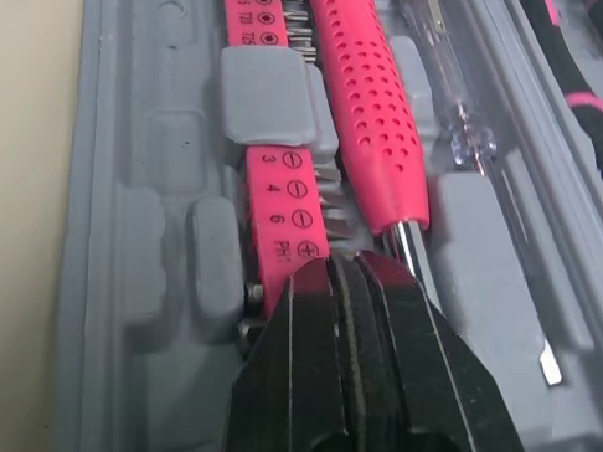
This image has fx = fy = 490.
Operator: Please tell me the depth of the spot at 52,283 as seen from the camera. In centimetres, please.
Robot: Close to 11.0 cm.
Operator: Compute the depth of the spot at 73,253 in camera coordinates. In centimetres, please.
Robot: Depth: 9.3 cm.
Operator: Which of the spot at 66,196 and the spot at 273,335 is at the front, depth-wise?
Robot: Looks like the spot at 273,335.
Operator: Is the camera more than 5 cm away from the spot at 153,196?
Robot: Yes
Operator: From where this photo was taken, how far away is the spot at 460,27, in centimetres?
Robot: 15.3 cm, roughly.
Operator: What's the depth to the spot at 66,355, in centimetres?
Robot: Roughly 8.5 cm.
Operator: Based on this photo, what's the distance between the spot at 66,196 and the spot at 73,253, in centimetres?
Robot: Just about 3.2 cm.
